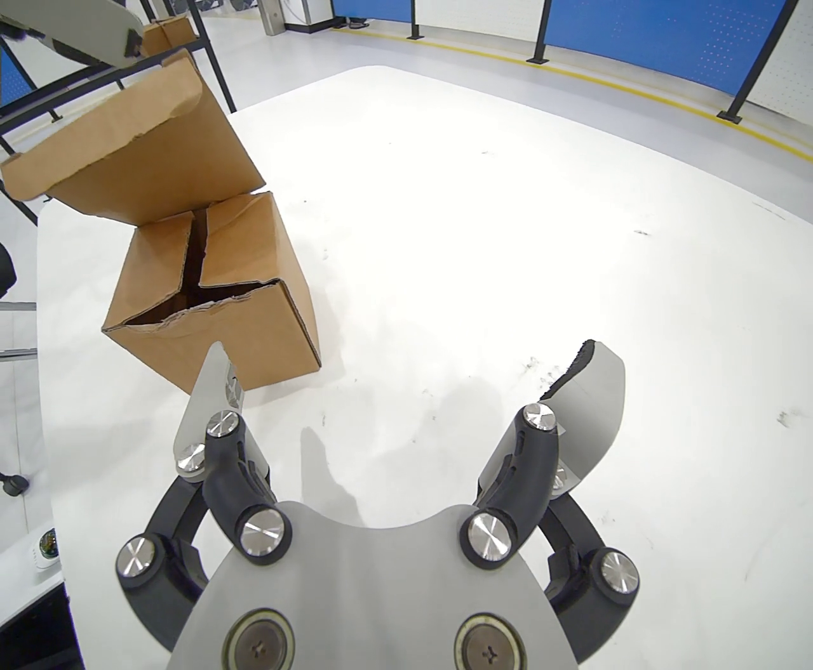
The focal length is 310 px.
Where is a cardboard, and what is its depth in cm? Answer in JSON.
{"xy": [162, 35], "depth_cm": 90.6}
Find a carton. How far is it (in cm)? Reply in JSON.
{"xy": [156, 159], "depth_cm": 12.0}
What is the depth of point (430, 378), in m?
0.188
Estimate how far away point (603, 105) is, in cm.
171.9
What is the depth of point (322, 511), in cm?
15.6
